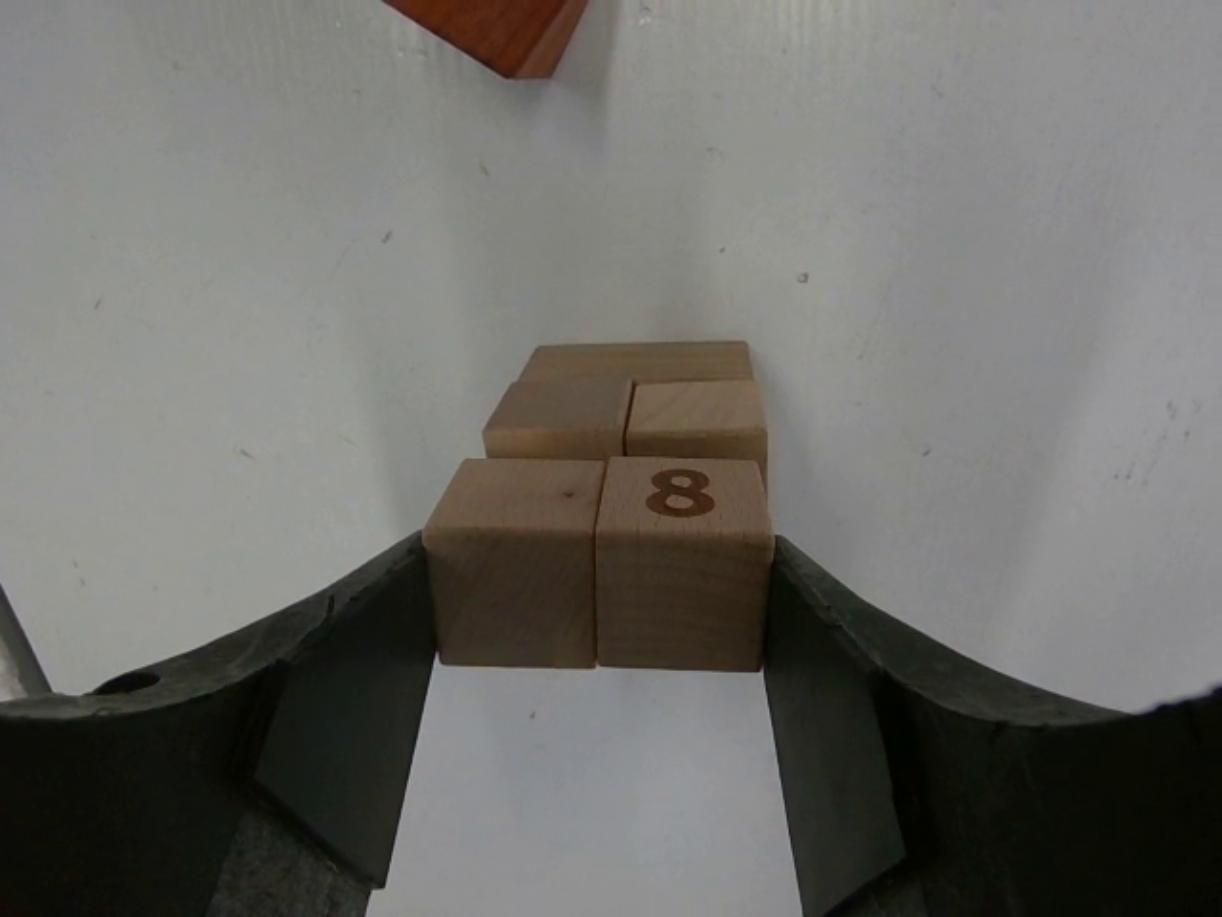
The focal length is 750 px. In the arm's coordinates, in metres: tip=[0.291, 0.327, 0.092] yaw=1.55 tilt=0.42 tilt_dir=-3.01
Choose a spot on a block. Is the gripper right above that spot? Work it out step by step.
Block: at (684, 539)
Where the gripper would land: (599, 548)
Error right in the image ≈ 0.017 m
Error up in the image ≈ 0.014 m
Image right, in the arm's axes = (cos(yaw), sin(yaw)) = (cos(1.55), sin(1.55)) = (0.021, 1.000)
Image up, in the arm's axes = (-sin(yaw), cos(yaw)) = (-1.000, 0.021)
Move = error right × image right + error up × image up = 0.017 × (0.021, 1.000) + 0.014 × (-1.000, 0.021) = (-0.014, 0.017) m
New position = tip + move = (0.291, 0.327) + (-0.014, 0.017) = (0.277, 0.344) m
Distance to move = √((-0.014)² + 0.017²) = 0.022 m
Lined up (within 0.02 m)? 0.022 ≥ 0.02, so no
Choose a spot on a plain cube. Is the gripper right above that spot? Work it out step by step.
Plain cube: at (575, 419)
Where the gripper would land: (599, 548)
Error right in the image ≈ -0.007 m
Error up in the image ≈ 0.017 m
Image right, in the arm's axes = (cos(yaw), sin(yaw)) = (cos(1.55), sin(1.55)) = (0.021, 1.000)
Image up, in the arm's axes = (-sin(yaw), cos(yaw)) = (-1.000, 0.021)
Move = error right × image right + error up × image up = -0.007 × (0.021, 1.000) + 0.017 × (-1.000, 0.021) = (-0.017, -0.007) m
New position = tip + move = (0.291, 0.327) + (-0.017, -0.007) = (0.274, 0.320) m
Distance to move = √((-0.017)² + (-0.007)²) = 0.018 m
Lined up (within 0.02 m)? 0.018 < 0.02, so yes
